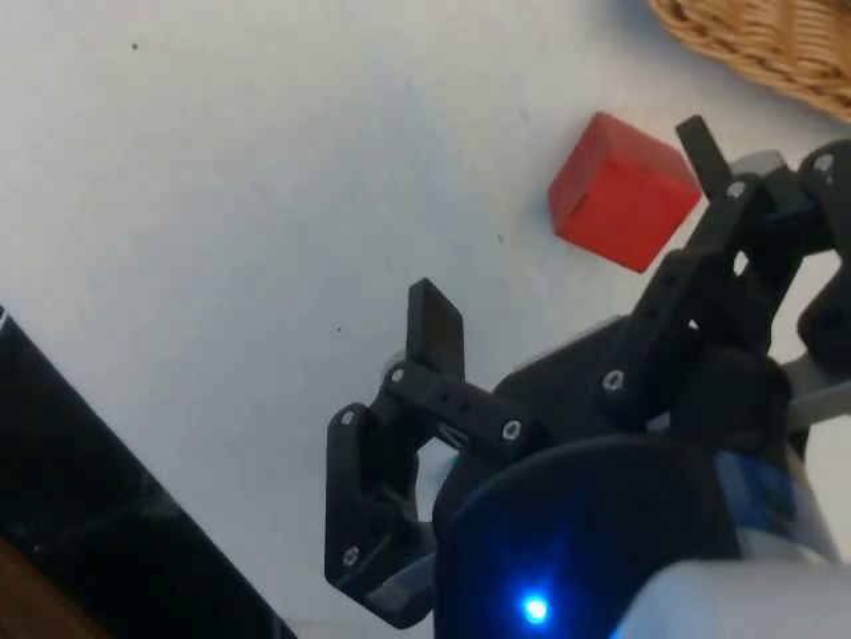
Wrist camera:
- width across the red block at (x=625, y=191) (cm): 6.5
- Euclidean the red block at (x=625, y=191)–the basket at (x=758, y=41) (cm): 7.9
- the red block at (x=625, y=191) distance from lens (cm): 36.6
